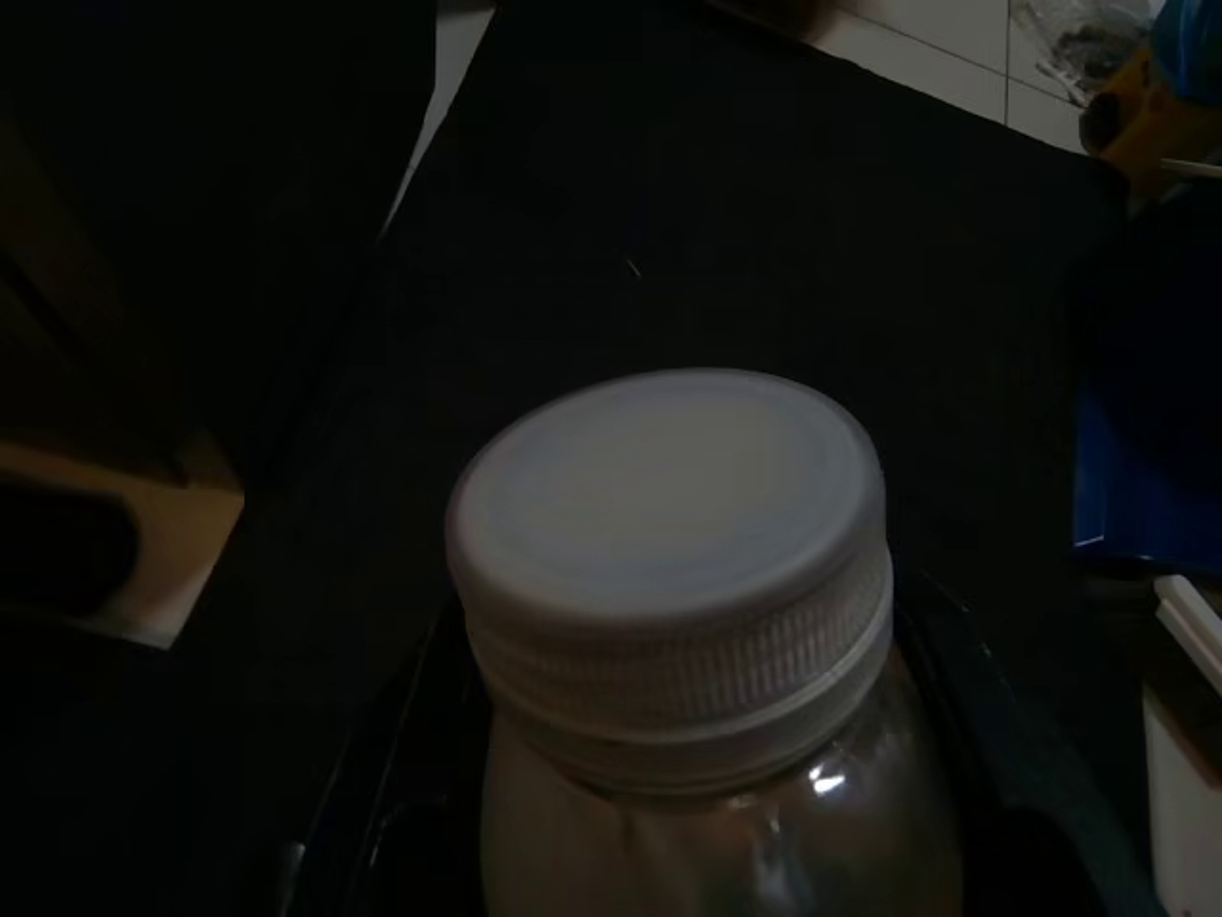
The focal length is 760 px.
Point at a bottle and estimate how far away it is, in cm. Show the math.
Pixel: (711, 746)
Edge pixels: (486, 680), (890, 635)
Apparent size = √((890 - 486)² + (680 - 635)²) = 406 px
Physical size ≈ 3.5 cm
Distance = focal length × physical size / apparent size = 760 × 3.5 / 406 = 6.6 cm
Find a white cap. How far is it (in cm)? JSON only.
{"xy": [669, 539], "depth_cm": 6.2}
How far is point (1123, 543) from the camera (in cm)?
65.1
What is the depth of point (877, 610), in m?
0.065
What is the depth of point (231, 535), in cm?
50.0
